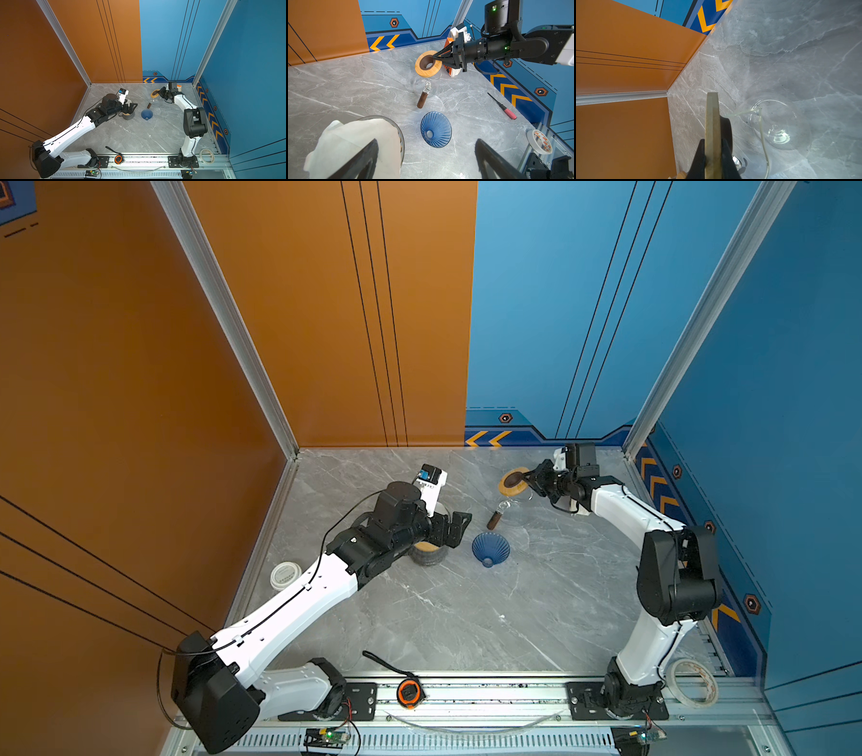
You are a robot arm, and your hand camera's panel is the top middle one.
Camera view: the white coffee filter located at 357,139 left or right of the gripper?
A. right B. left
B.

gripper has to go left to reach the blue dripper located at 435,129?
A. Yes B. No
B.

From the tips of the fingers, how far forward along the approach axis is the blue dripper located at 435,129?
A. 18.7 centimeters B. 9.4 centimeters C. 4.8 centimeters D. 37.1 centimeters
A.

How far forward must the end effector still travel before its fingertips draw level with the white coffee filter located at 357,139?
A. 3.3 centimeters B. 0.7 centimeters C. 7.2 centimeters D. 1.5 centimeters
A.

